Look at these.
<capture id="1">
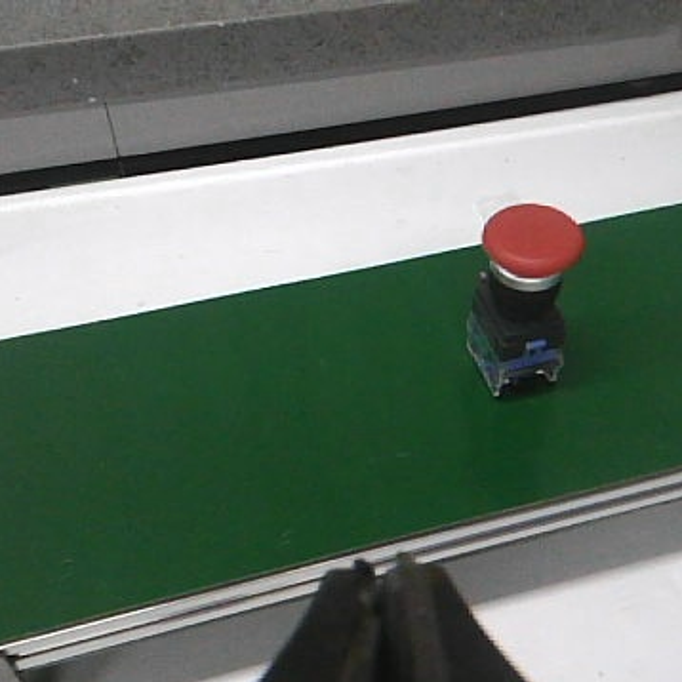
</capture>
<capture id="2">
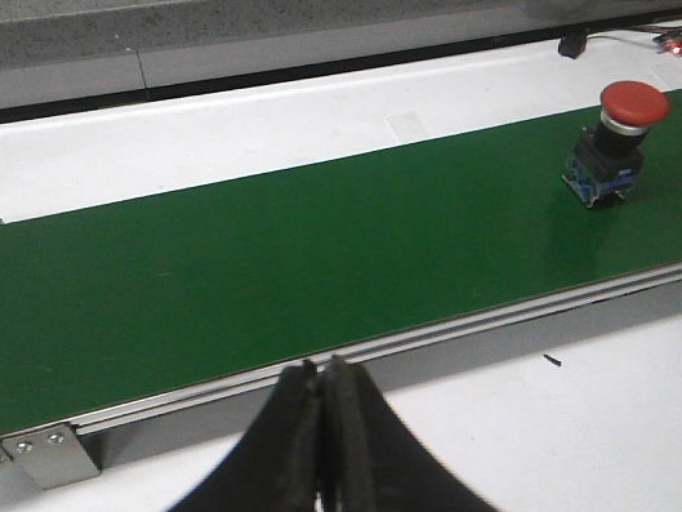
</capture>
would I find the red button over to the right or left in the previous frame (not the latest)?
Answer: right
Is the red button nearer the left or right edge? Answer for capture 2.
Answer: right
